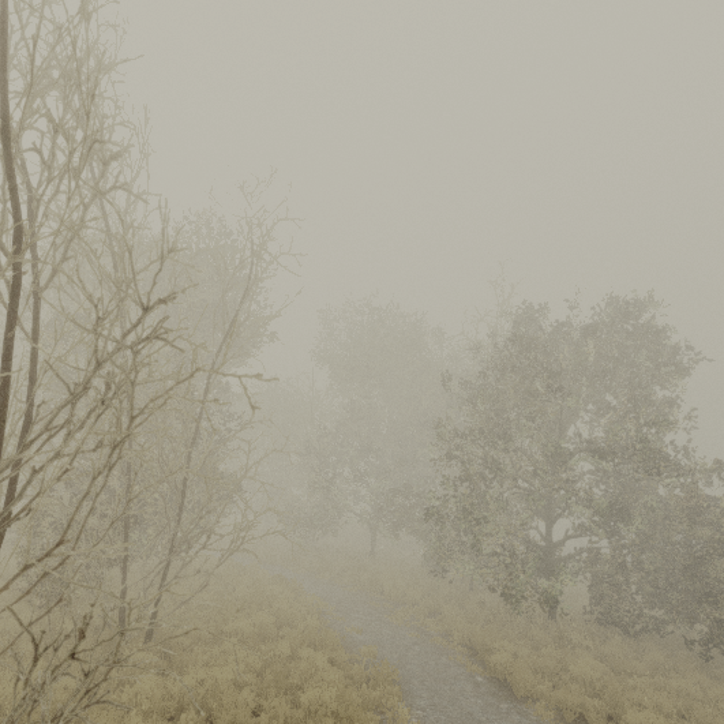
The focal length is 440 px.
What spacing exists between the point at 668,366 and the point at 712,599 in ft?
23.9

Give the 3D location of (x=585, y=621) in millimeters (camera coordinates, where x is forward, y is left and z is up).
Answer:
(15623, -8186, -9492)

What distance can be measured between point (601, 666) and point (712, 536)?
514 cm

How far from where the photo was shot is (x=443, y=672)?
35.4 ft

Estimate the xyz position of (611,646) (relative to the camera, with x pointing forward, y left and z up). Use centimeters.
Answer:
(1277, -748, -855)

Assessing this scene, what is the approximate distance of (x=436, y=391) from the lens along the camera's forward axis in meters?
26.9

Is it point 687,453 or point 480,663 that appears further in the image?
point 687,453

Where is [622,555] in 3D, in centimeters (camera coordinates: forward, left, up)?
(1648, -1006, -750)

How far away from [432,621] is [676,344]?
1326 centimetres

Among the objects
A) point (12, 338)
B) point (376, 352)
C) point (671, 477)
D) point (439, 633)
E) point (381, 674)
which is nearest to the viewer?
point (12, 338)

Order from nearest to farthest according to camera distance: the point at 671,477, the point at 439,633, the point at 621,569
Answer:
the point at 671,477, the point at 439,633, the point at 621,569

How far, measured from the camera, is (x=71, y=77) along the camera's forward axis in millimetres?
4618

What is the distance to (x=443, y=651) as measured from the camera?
489 inches

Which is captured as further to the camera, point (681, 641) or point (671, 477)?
point (681, 641)

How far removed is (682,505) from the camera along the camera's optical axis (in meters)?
13.6

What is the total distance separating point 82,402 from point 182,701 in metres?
10.3

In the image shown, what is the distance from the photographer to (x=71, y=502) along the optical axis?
11.4m

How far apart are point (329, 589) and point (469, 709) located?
1050cm

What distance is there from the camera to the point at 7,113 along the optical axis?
11.9 feet

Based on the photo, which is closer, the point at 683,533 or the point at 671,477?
the point at 671,477

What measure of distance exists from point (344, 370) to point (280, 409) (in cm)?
887

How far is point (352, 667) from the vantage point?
10.4 m

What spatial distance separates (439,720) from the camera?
27.3 feet
